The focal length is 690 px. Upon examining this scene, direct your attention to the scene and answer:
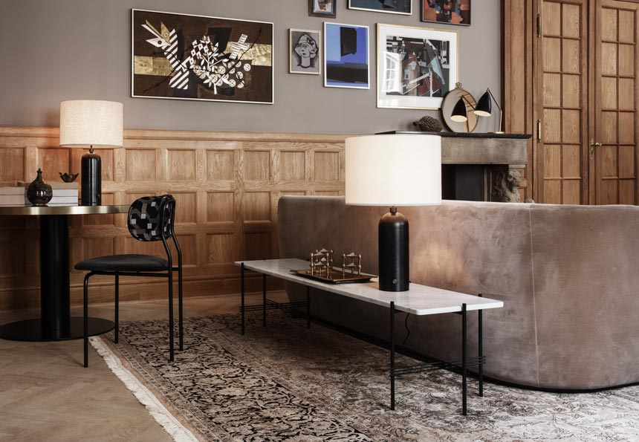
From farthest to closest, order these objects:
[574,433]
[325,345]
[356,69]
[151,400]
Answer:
[356,69] → [325,345] → [151,400] → [574,433]

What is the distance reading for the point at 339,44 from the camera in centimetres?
566

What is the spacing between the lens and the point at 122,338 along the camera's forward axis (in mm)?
3863

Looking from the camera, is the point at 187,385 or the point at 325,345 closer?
the point at 187,385

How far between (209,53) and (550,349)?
357 centimetres

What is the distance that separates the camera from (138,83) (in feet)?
16.5

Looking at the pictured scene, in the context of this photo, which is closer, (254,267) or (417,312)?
(417,312)

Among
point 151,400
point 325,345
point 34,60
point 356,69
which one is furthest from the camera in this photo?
point 356,69

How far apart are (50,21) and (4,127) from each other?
81cm

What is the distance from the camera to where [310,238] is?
4160 mm

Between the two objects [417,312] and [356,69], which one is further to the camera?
[356,69]

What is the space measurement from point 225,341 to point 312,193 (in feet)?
6.88

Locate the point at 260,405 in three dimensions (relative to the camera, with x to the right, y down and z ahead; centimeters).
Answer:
(-22, 70, 262)

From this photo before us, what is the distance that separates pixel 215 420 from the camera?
245 cm

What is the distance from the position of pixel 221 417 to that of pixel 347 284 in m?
0.85

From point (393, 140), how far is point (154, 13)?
9.77 ft

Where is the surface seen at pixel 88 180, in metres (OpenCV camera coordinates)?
(-1.46, -0.26, 4.37)

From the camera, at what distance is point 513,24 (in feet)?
20.7

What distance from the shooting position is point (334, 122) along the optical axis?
18.7 ft

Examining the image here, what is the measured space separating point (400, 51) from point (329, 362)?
342 cm

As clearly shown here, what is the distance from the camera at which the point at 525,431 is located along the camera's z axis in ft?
7.59

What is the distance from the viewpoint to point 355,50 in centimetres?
571

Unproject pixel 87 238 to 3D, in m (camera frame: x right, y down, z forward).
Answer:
(-1.66, 0.13, 4.96)
